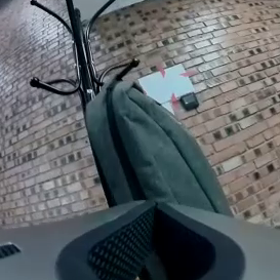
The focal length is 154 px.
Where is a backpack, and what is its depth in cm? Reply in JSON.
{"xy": [152, 153], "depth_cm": 16.2}
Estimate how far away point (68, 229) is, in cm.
6.3
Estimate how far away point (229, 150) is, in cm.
81.6
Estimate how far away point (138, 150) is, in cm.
15.8
